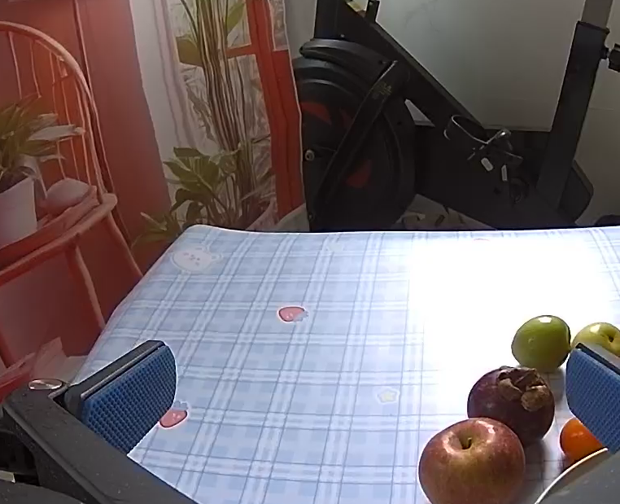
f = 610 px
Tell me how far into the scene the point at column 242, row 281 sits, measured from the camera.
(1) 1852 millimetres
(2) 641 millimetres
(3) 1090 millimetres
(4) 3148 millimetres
2
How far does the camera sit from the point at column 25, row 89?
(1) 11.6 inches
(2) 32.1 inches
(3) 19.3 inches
2
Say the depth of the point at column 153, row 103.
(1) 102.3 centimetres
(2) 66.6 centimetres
1
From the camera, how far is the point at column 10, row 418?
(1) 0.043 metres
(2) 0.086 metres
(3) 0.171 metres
2
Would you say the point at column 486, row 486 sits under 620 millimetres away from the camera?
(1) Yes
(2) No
1
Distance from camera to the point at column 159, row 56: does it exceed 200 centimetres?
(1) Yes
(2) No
2
